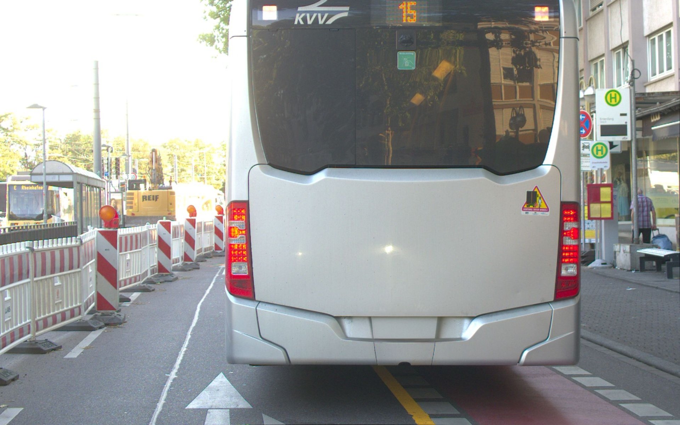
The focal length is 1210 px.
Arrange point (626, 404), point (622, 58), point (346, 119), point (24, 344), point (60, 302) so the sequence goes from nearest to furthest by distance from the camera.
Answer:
1. point (346, 119)
2. point (626, 404)
3. point (24, 344)
4. point (60, 302)
5. point (622, 58)

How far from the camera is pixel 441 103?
8163 mm

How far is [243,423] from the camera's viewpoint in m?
8.23

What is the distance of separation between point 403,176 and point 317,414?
6.17 ft

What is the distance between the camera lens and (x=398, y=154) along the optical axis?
26.9 ft

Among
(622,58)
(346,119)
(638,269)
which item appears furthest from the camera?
(622,58)

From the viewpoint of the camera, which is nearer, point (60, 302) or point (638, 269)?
point (60, 302)

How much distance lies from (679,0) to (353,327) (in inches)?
1064

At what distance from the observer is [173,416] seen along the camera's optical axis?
8.68 meters

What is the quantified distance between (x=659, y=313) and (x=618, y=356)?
13.5 feet

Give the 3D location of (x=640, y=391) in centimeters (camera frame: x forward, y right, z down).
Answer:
(989, 246, 149)

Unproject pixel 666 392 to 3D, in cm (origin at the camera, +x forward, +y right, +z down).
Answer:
(990, 268, 150)

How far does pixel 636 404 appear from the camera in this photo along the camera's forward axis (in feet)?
30.4

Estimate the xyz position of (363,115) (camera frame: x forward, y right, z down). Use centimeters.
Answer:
(815, 17, -62)

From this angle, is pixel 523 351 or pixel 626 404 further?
pixel 626 404

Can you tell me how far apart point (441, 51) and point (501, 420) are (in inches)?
102

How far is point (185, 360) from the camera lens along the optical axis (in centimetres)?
1168

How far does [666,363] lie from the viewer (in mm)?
11448

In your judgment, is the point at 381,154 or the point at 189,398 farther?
the point at 189,398

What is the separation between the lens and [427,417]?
8687 millimetres

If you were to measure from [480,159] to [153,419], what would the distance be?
9.56 ft

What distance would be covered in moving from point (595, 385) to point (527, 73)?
321cm

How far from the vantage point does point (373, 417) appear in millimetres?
8626
